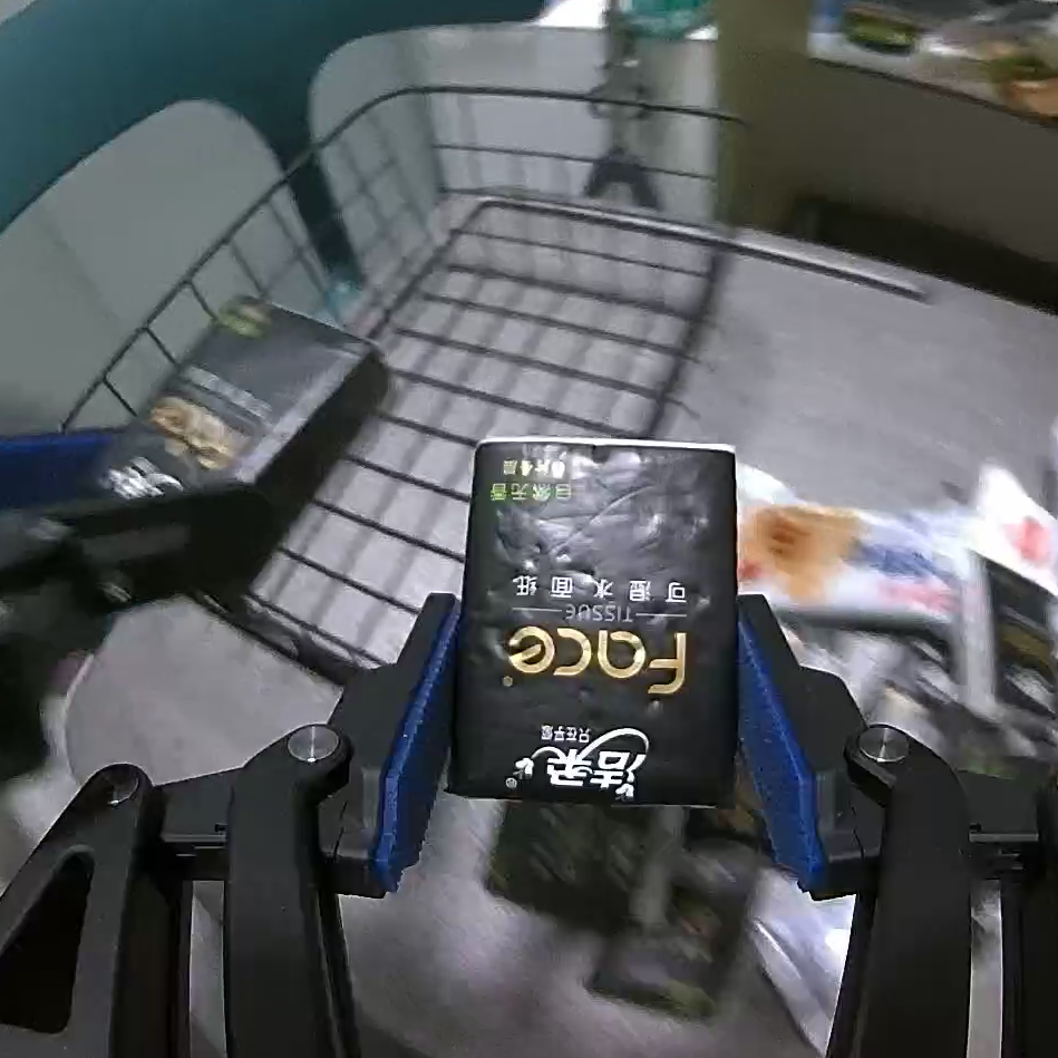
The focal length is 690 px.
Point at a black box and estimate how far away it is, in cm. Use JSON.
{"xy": [595, 639], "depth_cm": 11.2}
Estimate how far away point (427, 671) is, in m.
0.10
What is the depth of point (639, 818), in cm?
20.6
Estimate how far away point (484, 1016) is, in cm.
18.9
